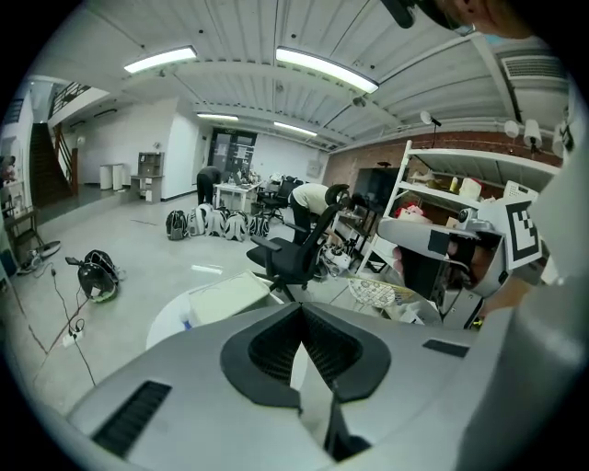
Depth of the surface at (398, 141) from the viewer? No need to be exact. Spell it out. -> six feet
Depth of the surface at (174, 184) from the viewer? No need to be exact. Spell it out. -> ten feet
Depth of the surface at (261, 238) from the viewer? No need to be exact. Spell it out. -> three feet
